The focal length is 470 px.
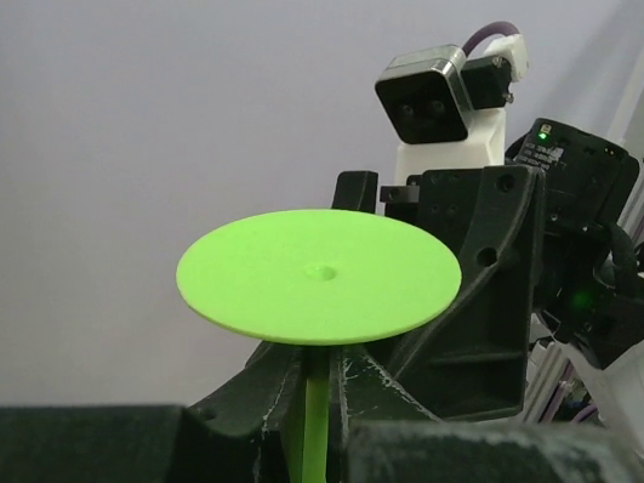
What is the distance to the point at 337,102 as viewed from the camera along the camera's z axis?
59.7 centimetres

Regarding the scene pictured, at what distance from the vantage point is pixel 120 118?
572mm

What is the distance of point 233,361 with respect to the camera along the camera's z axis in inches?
27.28

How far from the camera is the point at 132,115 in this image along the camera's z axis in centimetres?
57.2

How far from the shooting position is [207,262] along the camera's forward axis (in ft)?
0.41

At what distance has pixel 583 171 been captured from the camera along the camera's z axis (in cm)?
25.1

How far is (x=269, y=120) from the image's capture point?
593 millimetres

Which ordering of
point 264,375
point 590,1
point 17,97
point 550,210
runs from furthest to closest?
point 590,1
point 17,97
point 550,210
point 264,375

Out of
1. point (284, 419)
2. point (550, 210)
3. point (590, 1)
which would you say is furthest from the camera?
point (590, 1)

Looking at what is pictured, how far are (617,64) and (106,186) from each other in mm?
712

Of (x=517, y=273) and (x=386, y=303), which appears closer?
(x=386, y=303)

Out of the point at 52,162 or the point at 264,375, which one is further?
the point at 52,162

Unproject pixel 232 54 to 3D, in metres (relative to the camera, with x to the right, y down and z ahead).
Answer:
(-0.106, -0.221, 0.564)

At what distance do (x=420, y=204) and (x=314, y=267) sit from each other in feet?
0.37

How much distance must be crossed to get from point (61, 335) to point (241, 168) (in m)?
0.34

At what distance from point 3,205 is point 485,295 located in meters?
0.62

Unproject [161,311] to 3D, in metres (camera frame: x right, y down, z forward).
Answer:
(-0.216, 0.094, 0.649)

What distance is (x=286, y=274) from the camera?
120 millimetres

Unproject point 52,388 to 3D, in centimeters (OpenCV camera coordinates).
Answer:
(-37.6, 20.6, 67.5)

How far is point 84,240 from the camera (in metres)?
0.61

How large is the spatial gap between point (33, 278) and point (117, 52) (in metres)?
0.31

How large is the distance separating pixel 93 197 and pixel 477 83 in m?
0.52

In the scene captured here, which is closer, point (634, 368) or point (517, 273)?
point (517, 273)
